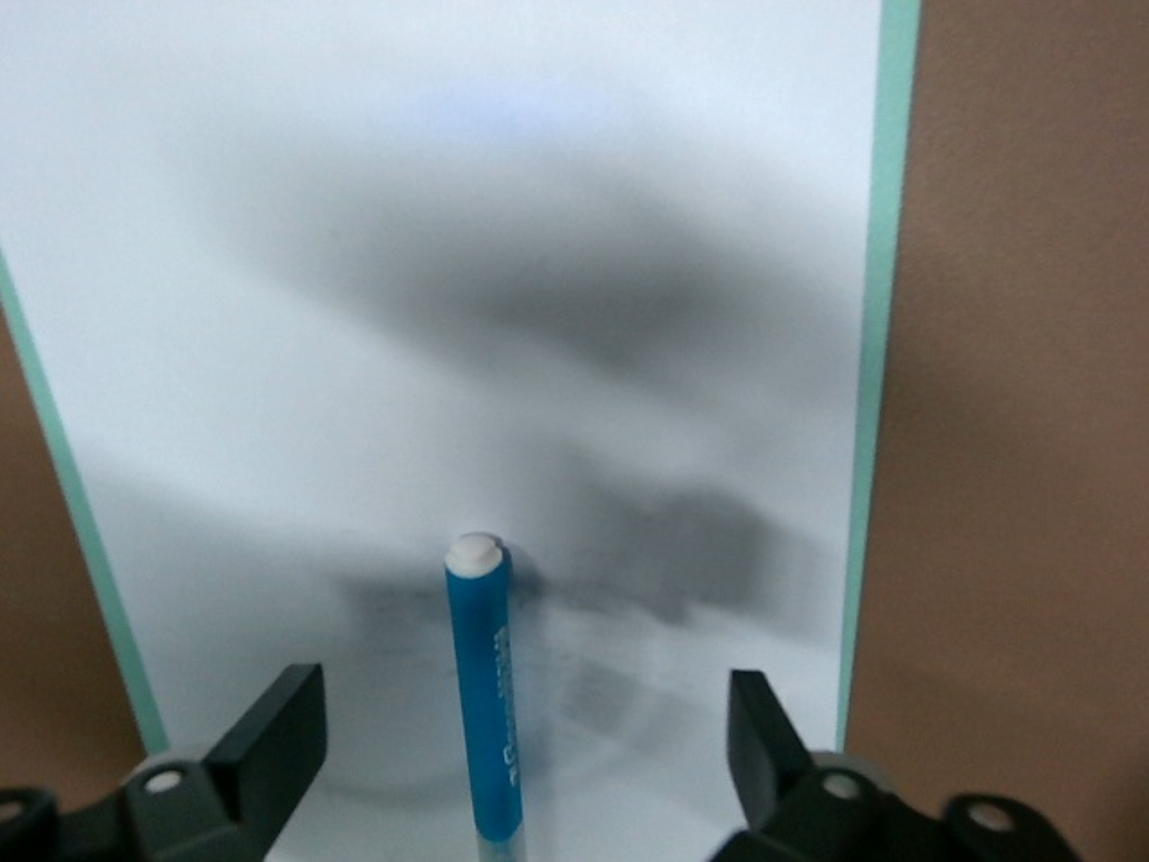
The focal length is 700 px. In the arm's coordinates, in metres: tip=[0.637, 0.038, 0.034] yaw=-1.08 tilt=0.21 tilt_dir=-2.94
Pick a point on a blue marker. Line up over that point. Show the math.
Blue marker: at (476, 557)
Going straight down, the gripper lands at: (546, 607)
Gap right in the image ~ -0.018 m
Gap up in the image ~ 0.019 m
Image right, in the arm's axes = (cos(yaw), sin(yaw)) = (cos(-1.08), sin(-1.08)) = (0.471, -0.882)
Image up, in the arm's axes = (-sin(yaw), cos(yaw)) = (0.882, 0.471)
Move = gap right * image right + gap up * image up = -0.018 * (0.471, -0.882) + 0.019 * (0.882, 0.471) = (0.008, 0.025) m
Target = tip + move = (0.637, 0.038) + (0.008, 0.025) = (0.645, 0.063) m
Distance to move = sqrt(0.008**2 + 0.025**2) = 0.026 m
Lined up before moving (within 0.02 m)? 0.026 >= 0.02, so no
